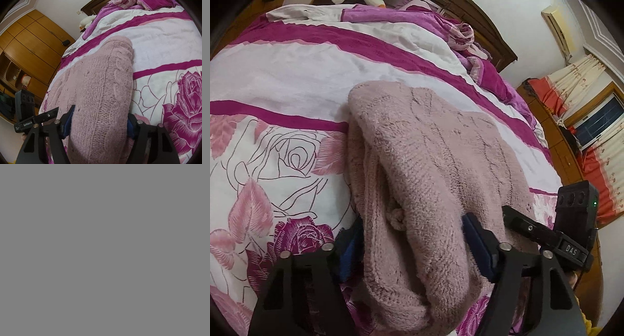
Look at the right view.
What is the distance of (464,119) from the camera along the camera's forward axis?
0.606 ft

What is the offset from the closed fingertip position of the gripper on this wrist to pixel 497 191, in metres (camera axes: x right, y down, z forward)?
(0.078, -0.017, 0.010)

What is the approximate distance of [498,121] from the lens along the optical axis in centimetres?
40.1

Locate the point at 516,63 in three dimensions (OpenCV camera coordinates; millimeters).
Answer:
(1401, -1553, 1499)

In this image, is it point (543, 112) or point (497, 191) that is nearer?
point (497, 191)

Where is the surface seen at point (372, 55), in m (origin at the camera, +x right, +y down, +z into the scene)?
(-0.087, -0.226, 0.233)

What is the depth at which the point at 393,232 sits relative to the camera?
8.8 centimetres

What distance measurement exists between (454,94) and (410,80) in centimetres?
9.9

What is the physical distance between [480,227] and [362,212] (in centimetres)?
7.6

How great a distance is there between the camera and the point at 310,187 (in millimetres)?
92

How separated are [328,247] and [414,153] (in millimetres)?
74

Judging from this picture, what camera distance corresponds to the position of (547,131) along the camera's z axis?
145.3cm

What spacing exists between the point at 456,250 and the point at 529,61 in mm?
2659

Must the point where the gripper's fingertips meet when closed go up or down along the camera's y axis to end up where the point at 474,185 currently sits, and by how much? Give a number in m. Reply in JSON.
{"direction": "up", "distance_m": 0.026}

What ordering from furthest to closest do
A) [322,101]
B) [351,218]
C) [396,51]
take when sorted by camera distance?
[396,51], [322,101], [351,218]

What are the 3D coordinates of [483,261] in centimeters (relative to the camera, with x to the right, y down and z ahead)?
(3.6, 4.7, 7.1)

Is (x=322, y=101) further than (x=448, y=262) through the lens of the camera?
Yes

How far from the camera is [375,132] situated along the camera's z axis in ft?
0.310

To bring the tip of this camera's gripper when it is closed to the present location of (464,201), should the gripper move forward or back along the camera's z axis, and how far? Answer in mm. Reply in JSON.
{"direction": "back", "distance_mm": 19}

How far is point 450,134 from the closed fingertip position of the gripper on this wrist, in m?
0.080

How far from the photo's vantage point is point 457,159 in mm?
123

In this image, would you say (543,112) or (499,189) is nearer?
(499,189)

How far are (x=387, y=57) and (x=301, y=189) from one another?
30.1 centimetres

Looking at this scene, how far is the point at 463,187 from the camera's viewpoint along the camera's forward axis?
0.114 m

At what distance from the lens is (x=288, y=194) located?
0.080m

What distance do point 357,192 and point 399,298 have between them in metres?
0.073

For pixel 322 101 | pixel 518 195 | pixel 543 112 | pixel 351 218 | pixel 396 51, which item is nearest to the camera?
pixel 351 218
